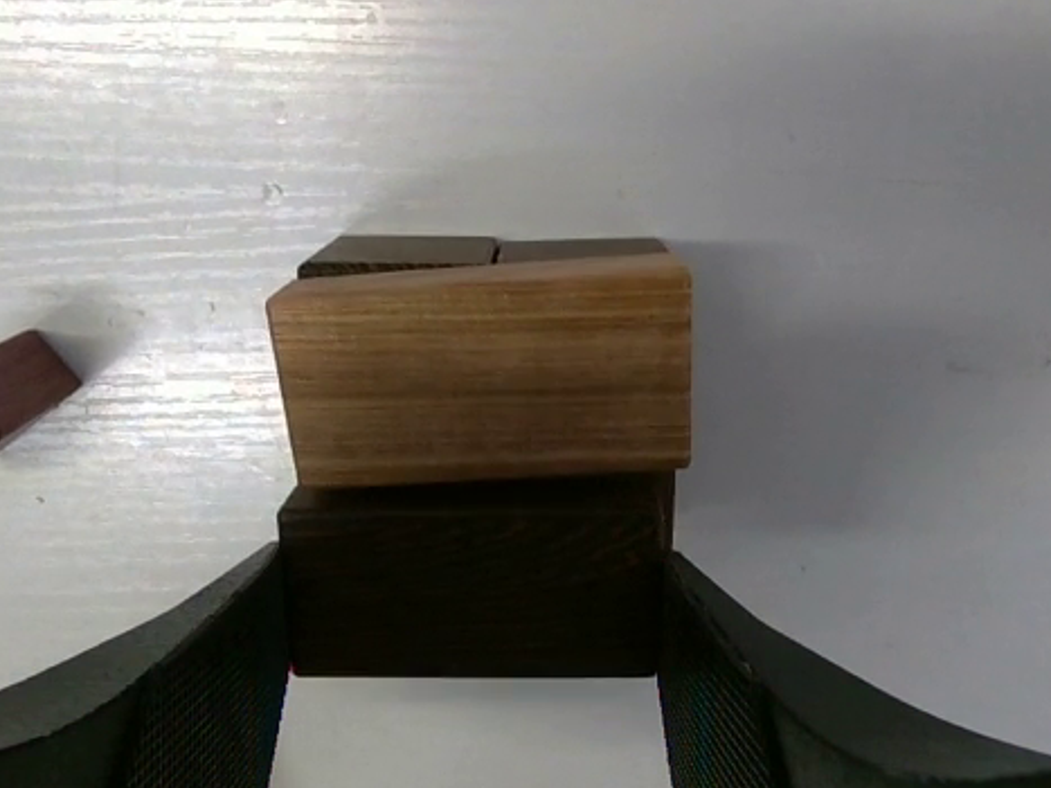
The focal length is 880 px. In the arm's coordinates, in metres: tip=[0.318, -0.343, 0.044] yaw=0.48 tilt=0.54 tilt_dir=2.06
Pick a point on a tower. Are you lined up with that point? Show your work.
Tower: pixel (480, 428)
Spot straight below the gripper: (475, 560)
Error right in the image ≈ 0.002 m
Error up in the image ≈ 0.028 m
Image right, in the arm's axes = (cos(yaw), sin(yaw)) = (cos(0.48), sin(0.48)) = (0.887, 0.462)
Image up, in the arm's axes = (-sin(yaw), cos(yaw)) = (-0.462, 0.887)
Move = error right × image right + error up × image up = 0.002 × (0.887, 0.462) + 0.028 × (-0.462, 0.887) = (-0.011, 0.026) m
Goal = tip + move = (0.318, -0.343) + (-0.011, 0.026) = (0.307, -0.317) m
Distance to move = √((-0.011)² + 0.026²) = 0.028 m
Lined up (within 0.02 m)? 0.028 ≥ 0.02, so no
